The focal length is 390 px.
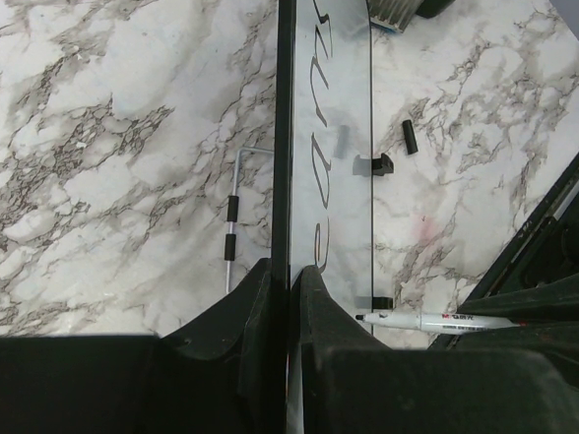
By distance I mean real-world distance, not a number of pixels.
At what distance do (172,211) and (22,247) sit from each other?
0.422 feet

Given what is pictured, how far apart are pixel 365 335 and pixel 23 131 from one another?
1.256ft

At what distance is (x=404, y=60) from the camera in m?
0.479

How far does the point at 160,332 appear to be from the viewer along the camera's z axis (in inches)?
13.92

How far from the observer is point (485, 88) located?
51.0cm

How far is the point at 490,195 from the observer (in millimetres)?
487

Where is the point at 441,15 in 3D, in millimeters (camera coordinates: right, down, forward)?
(202, -268, 507)

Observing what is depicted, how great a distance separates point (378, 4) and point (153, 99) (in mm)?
278

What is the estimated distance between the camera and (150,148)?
14.83 inches

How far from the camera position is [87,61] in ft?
1.224

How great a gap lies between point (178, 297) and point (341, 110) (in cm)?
23.1

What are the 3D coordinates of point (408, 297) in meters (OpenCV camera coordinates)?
(0.135, 0.092, 0.432)

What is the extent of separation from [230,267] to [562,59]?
22.59 inches

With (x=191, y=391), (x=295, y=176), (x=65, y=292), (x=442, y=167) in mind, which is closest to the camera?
(x=191, y=391)

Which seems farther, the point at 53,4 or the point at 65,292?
the point at 53,4

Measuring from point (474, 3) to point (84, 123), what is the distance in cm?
51.9

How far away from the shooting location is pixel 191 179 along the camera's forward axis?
383 mm

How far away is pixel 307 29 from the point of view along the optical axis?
0.523 ft

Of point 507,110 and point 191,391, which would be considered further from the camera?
point 507,110

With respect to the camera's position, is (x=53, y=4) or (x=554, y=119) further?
(x=554, y=119)

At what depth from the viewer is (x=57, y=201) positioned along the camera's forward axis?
34.8 centimetres

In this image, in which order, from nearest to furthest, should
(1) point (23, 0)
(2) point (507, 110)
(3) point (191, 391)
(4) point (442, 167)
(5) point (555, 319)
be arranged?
(3) point (191, 391), (5) point (555, 319), (1) point (23, 0), (4) point (442, 167), (2) point (507, 110)

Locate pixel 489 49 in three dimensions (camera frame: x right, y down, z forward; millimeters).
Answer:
(276, -230, 523)
